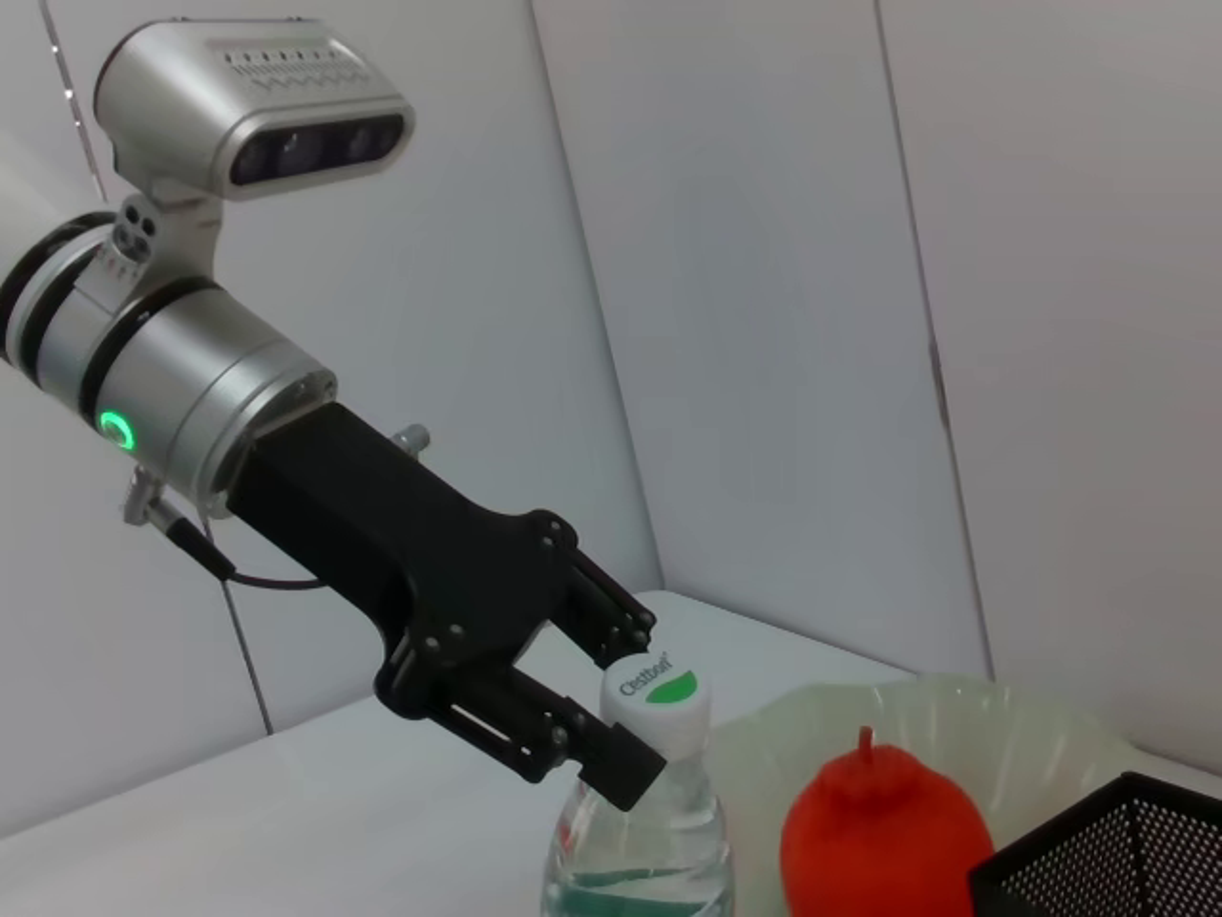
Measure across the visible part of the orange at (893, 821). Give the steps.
Physical size ≈ 7.9 cm
Edges: (785, 821), (982, 821)
Size in pixels = 982 - 785 = 197 px
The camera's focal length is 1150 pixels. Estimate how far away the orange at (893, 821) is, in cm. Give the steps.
Depth = focal length × physical size / size in pixels = 1150 × 7.9 / 197 = 46.1 cm
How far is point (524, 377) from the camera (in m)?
0.934
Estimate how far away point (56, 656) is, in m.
0.801
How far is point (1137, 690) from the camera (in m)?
0.564
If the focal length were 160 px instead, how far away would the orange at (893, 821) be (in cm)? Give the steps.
Depth = focal length × physical size / size in pixels = 160 × 7.9 / 197 = 6.4 cm
